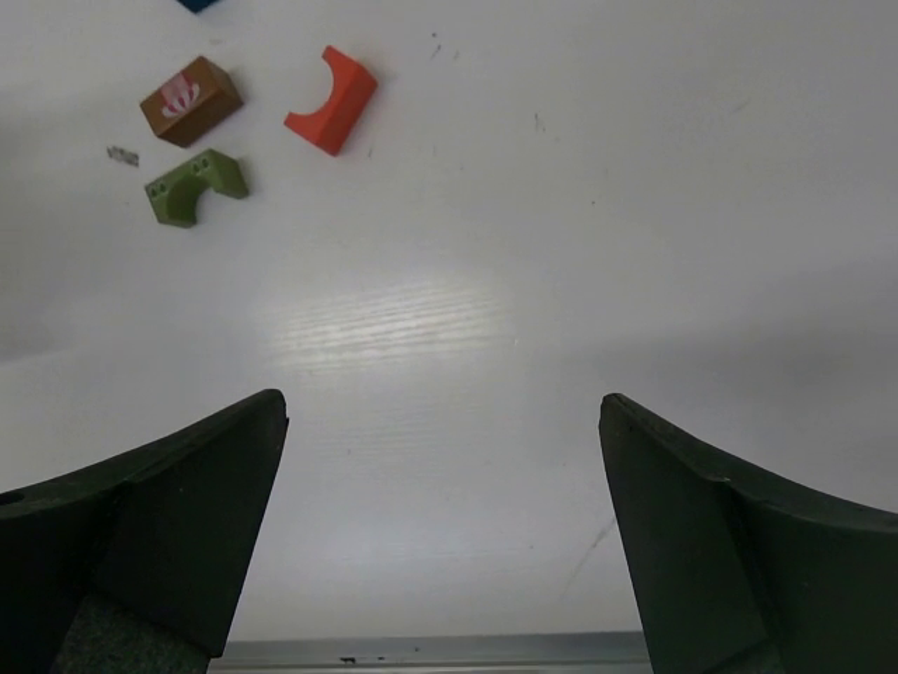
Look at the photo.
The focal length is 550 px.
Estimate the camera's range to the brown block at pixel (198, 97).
By my estimate, the brown block at pixel (198, 97) is 377 millimeters from the camera.
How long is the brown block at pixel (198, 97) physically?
The physical length of the brown block at pixel (198, 97) comes to roughly 65 millimeters.
